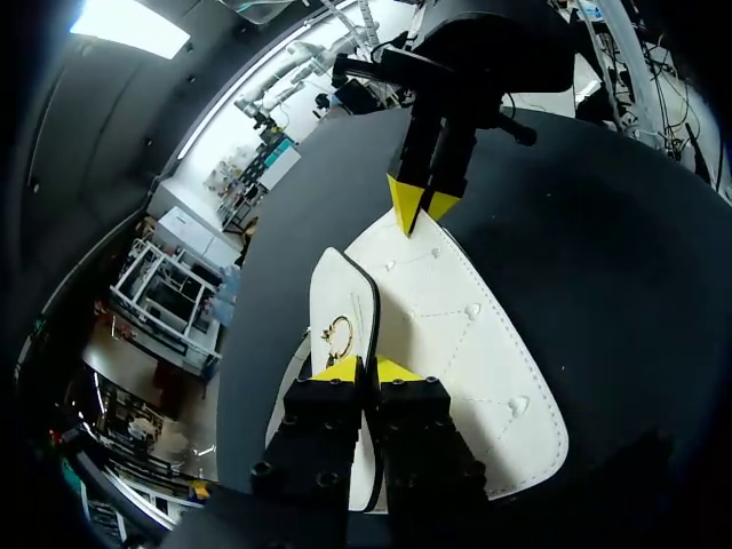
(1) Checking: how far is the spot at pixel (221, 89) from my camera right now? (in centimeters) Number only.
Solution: 327.9
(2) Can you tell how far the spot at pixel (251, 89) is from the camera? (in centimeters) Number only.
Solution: 105.7
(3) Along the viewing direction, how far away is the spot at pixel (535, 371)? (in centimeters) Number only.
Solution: 8.3
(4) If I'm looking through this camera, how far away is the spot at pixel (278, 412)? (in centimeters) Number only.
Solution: 22.1
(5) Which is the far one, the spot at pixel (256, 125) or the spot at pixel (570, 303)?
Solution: spot at pixel (256, 125)
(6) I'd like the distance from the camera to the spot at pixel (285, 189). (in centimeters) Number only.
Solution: 101.8
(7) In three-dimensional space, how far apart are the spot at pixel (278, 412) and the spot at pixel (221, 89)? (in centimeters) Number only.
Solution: 580.5
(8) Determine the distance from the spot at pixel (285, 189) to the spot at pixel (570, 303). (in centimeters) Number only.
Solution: 110.8
